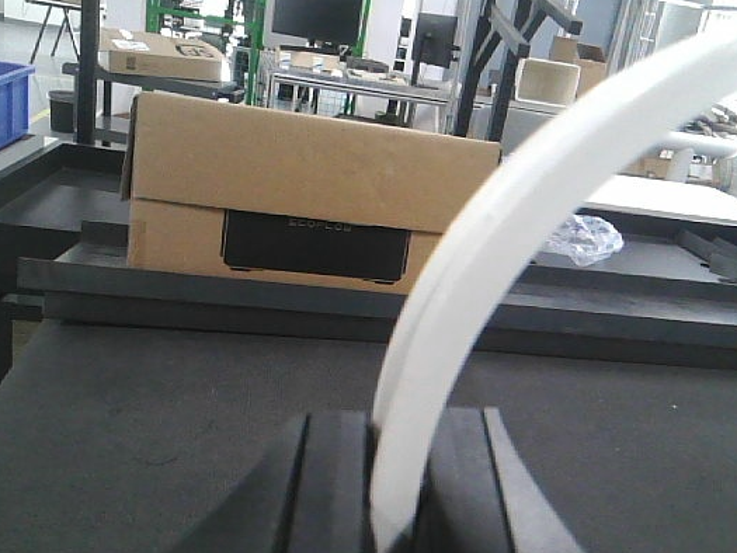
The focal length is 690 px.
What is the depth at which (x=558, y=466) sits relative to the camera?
0.75 meters

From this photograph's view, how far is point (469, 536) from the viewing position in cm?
7.7

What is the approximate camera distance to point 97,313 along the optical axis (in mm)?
857

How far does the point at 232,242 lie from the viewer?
2.854ft

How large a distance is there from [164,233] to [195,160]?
0.10 meters

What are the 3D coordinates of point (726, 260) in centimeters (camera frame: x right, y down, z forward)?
(81.8, -3.7, 158.7)

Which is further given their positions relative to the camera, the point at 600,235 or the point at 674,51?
the point at 600,235

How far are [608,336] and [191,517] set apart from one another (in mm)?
631

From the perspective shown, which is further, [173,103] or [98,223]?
[98,223]

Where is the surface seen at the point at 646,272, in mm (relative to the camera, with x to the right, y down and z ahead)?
(631, -8, 1578)

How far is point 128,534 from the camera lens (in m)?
0.57

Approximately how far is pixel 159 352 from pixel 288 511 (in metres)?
0.79

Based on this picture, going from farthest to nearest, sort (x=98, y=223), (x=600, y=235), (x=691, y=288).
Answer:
(x=600, y=235) > (x=691, y=288) > (x=98, y=223)

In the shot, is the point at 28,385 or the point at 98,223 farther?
the point at 98,223

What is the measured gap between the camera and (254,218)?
0.87 m

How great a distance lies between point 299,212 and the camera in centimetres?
87.1

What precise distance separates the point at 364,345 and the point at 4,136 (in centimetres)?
99.8

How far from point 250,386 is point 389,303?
0.710ft

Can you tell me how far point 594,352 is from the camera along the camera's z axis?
0.99m

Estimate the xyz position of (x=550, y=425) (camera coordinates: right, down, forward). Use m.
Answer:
(0.213, 0.175, 0.818)

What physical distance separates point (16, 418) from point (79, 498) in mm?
138

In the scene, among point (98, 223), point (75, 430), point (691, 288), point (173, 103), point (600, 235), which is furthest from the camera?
point (600, 235)

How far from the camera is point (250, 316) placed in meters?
0.89
